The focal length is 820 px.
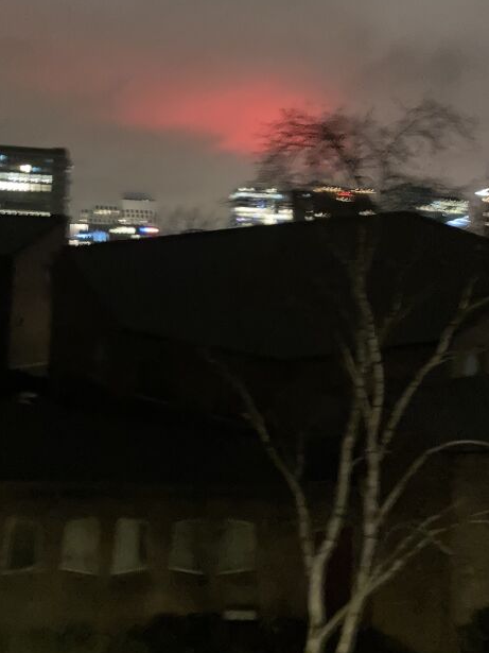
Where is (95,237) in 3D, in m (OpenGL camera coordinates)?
(-10.96, 6.58, -59.96)

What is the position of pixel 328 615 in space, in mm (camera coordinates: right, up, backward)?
(1522, -5255, -15590)

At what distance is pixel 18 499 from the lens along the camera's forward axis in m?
14.6

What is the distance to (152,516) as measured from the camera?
14.9 metres

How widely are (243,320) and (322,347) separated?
2262 mm

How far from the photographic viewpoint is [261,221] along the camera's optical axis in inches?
756

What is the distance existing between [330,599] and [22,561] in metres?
5.59

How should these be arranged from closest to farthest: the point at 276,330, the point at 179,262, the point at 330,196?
the point at 330,196, the point at 276,330, the point at 179,262

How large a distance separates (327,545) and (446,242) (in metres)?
11.7

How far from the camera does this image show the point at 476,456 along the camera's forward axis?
14.7 meters

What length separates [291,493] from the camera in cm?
1501

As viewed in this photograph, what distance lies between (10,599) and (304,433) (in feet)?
19.9

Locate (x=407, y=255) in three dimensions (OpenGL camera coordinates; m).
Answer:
(3.69, 1.62, -18.66)

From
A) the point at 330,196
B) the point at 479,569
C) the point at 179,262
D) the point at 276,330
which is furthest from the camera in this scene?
the point at 179,262

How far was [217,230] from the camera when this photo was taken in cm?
2218

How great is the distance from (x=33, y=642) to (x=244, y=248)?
10.8 meters

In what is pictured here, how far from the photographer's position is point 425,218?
58.5 ft

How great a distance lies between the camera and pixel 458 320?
9.99m

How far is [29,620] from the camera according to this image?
1470 cm

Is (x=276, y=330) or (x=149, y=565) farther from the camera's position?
(x=276, y=330)

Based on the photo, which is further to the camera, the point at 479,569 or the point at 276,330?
the point at 276,330

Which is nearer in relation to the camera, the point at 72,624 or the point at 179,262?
the point at 72,624

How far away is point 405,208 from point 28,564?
8.97 m
